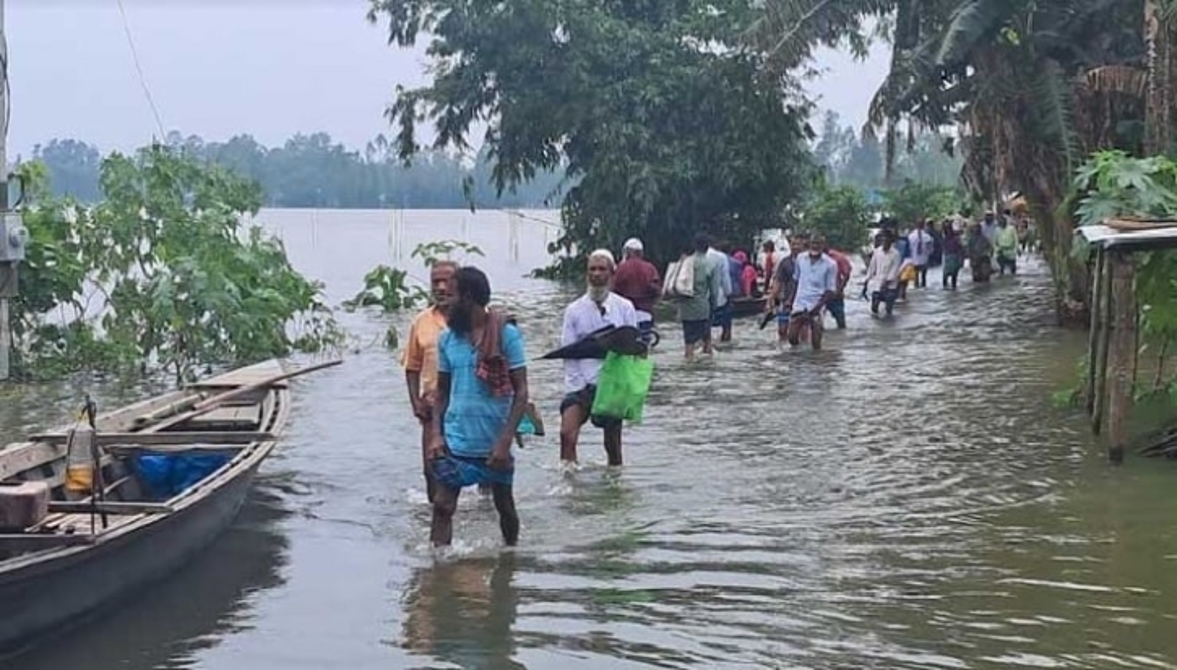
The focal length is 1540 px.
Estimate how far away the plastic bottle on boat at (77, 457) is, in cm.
862.5
